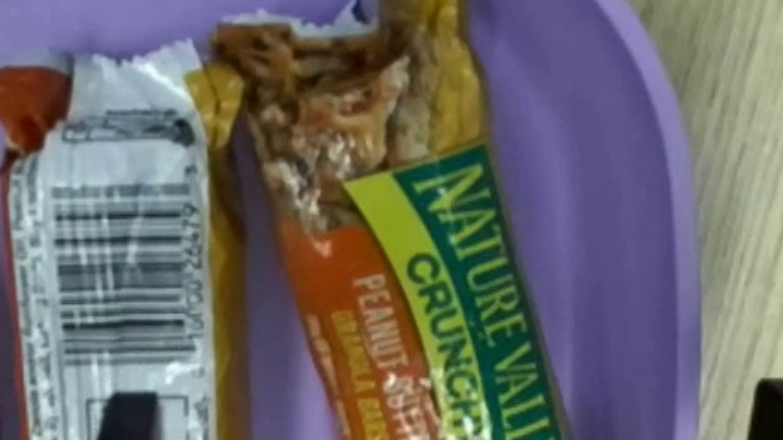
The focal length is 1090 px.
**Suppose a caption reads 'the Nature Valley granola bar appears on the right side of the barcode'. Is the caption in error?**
No.

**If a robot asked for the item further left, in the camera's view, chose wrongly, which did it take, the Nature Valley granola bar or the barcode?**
The Nature Valley granola bar.

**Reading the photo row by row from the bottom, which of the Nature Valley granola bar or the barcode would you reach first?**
The Nature Valley granola bar.

